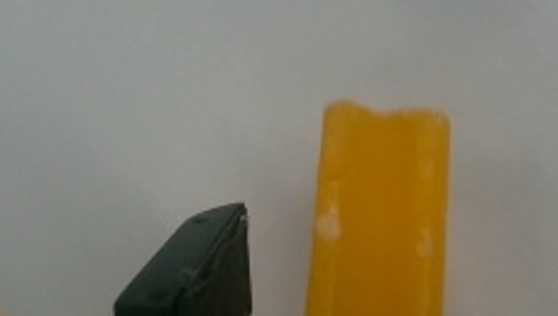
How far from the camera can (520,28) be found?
0.188 meters

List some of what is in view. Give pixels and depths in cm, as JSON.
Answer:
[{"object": "orange block", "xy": [375, 309], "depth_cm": 10.3}]

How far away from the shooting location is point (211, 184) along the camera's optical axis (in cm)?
18.9

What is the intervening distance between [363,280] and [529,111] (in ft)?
0.359

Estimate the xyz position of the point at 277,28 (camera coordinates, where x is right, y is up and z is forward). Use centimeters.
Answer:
(0.1, 4.7, 20.4)

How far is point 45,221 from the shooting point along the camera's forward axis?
19.5 centimetres

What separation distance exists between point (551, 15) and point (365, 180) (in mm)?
124

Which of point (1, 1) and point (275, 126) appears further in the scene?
point (1, 1)

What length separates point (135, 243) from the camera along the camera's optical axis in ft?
0.615

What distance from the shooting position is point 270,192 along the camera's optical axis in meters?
0.185

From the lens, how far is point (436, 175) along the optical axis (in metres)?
0.111

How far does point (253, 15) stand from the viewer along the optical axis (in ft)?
0.680

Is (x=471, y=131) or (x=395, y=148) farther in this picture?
(x=471, y=131)

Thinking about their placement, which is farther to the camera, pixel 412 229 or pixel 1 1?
pixel 1 1

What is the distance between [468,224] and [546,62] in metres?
0.066

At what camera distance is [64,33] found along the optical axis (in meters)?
0.217

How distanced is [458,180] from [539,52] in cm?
5.7

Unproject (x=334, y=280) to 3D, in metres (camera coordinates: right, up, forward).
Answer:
(0.011, -0.025, 0.106)
